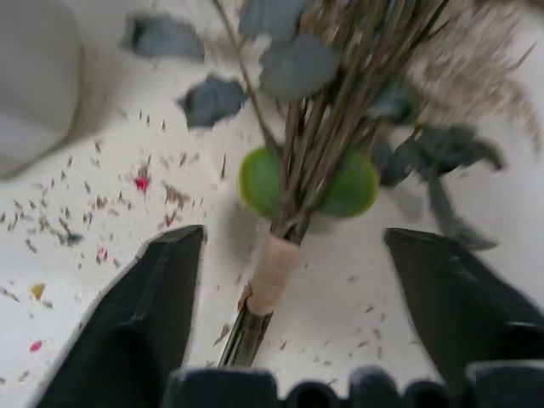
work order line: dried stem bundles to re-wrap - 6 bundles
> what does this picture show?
it shows a dark gripper reaching toward a wrapped bunch of dried stems and leaves on a white surface littered with small plant bits.
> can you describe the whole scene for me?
a bundle of dried stems with grey-green leaves and a feathery tan plume lies on a white surface, held together by a pinkish-beige wrap, with something bright green and rounded showing behind it. dark gripper fingers reach in from the bottom on both sides. little dried bits and a few pink and yellow specks are scattered around, and part of a white object shows at the upper left.
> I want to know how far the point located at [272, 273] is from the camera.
0.117 metres
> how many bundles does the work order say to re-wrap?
the work order says 6 bundles.
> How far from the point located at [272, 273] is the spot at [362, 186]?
0.043 metres
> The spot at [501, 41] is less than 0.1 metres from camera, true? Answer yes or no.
no
